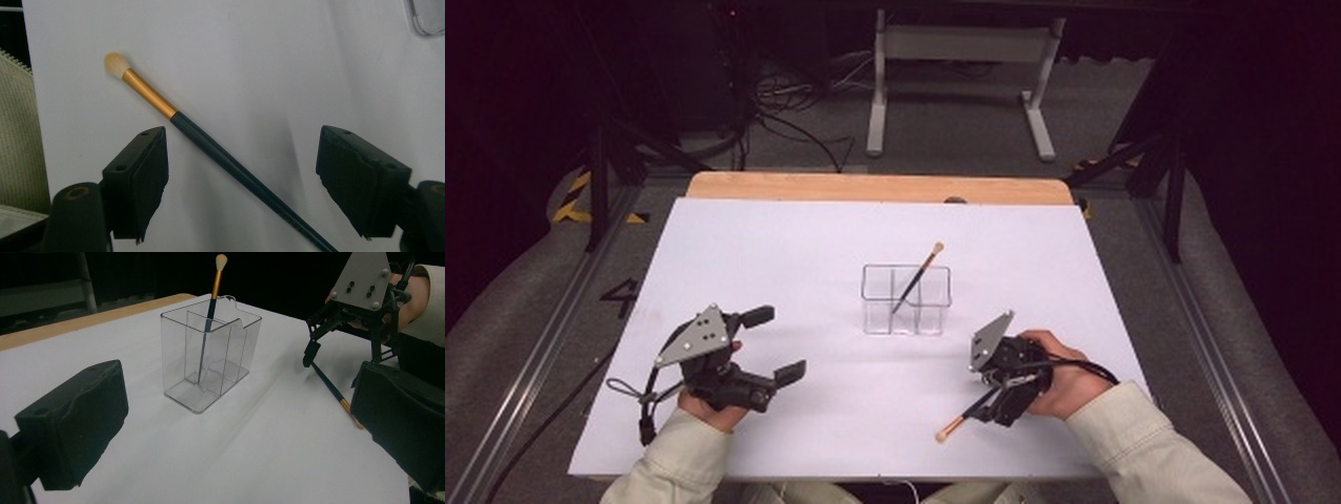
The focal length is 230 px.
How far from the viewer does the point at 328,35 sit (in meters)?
0.123

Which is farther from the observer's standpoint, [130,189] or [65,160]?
[65,160]

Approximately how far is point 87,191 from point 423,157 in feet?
0.505

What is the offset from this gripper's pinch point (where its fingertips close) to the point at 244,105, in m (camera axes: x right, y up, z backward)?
(0.003, 0.017, -0.010)

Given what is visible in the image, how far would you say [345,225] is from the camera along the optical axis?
11.8 centimetres

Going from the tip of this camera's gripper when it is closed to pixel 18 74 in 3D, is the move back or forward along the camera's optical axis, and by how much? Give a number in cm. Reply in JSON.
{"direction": "forward", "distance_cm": 4.0}

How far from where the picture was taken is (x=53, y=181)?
12.2cm

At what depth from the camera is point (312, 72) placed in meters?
0.123

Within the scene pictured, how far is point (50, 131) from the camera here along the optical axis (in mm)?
123

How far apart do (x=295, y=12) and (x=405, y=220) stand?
0.108m

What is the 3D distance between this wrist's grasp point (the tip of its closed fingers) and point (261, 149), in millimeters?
16

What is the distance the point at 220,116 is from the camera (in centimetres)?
12.2

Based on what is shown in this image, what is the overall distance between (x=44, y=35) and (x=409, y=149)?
0.208m

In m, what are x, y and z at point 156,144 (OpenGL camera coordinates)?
(-0.024, -0.007, -0.083)

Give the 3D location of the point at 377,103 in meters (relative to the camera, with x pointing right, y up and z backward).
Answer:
(0.083, 0.012, -0.121)

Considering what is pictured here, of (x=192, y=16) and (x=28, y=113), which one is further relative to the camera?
(x=28, y=113)

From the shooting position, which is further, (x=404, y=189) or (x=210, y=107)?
(x=210, y=107)

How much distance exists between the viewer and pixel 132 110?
123 millimetres

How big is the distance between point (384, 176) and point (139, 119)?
11.0 cm

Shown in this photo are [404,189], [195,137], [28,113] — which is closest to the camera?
[404,189]

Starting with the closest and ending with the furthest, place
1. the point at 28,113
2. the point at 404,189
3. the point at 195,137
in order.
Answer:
the point at 404,189, the point at 195,137, the point at 28,113

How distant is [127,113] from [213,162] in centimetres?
5.4

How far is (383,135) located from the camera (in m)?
0.120

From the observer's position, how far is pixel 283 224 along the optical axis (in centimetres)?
11.9

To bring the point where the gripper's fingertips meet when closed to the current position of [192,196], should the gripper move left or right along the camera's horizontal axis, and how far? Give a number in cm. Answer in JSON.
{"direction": "left", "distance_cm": 2.4}

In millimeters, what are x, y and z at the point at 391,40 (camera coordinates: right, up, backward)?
(91, 46, -123)
